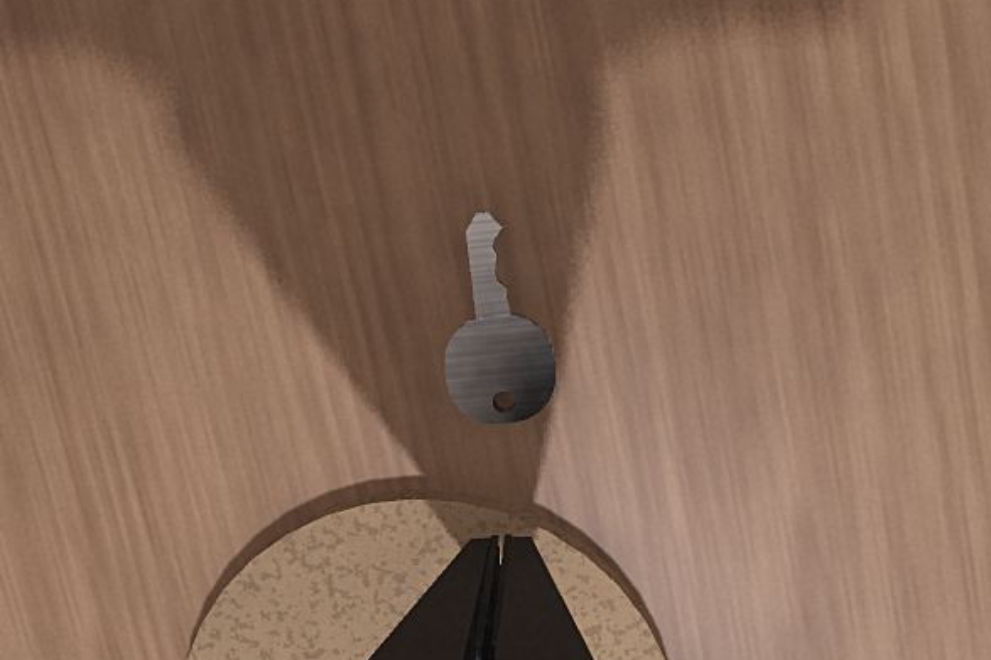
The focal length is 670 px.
With depth held fixed, what translation aligns the gripper with the key at pixel <497, 343>? Round it. Answer in a sentence. You point straight at the key at pixel <497, 343> after moving 0.00 m left and 0.04 m up.
For alignment with point <811, 583>, how should the TCP move sideways and vertically in the tool frame? Round it. Answer in a sentence. Relative to where the gripper currently aims, point <811, 583> lies 0.06 m right and 0.01 m down.
Out of point <436, 308> and point <821, 43>, which is closer to the end effector? Answer in a sentence. Of the two candidates, point <436, 308> and point <821, 43>, the one nearest the TCP is point <436, 308>.
